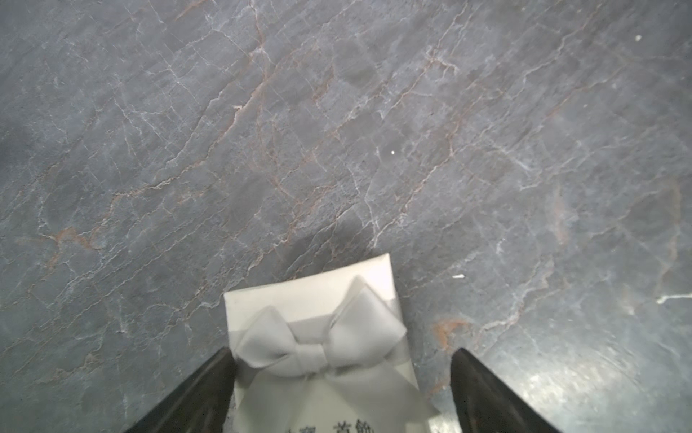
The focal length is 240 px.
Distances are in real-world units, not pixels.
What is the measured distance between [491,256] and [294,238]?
10.6 cm

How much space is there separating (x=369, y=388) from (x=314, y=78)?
15.8cm

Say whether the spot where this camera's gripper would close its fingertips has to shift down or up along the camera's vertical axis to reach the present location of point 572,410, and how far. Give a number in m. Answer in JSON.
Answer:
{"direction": "down", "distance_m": 0.030}

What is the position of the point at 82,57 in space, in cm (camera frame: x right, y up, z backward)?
(-20.7, 11.9, -19.2)

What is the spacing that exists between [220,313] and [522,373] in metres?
0.16

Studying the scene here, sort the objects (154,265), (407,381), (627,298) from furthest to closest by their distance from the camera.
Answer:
(154,265) → (627,298) → (407,381)

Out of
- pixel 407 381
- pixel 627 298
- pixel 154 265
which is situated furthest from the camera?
pixel 154 265

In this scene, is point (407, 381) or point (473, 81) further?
point (473, 81)

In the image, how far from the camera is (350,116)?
0.15 m

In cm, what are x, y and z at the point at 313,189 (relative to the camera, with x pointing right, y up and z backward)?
(-1.8, 1.5, -14.4)

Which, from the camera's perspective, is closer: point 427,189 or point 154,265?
point 427,189

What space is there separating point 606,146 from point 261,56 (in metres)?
0.20

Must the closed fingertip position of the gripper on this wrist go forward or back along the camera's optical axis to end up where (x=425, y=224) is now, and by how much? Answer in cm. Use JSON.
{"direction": "forward", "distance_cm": 3.6}

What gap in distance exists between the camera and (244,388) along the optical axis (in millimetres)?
94

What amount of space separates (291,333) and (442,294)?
7.7 cm

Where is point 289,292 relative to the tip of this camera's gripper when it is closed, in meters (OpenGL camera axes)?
(-0.023, 0.022, -0.004)

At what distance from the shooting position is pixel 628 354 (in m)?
0.11

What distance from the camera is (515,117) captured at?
131 mm

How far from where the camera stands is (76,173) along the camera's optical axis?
176 millimetres

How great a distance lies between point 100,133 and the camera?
0.18 m

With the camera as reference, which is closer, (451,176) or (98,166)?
(451,176)

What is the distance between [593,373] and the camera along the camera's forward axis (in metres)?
0.11

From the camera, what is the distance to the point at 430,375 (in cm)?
12.0

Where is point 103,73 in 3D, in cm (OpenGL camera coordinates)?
(-18.5, 10.3, -18.6)

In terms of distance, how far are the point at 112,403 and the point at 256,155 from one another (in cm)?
16.4

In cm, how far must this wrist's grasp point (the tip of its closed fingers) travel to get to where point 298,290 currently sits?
3.0

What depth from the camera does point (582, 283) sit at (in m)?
0.12
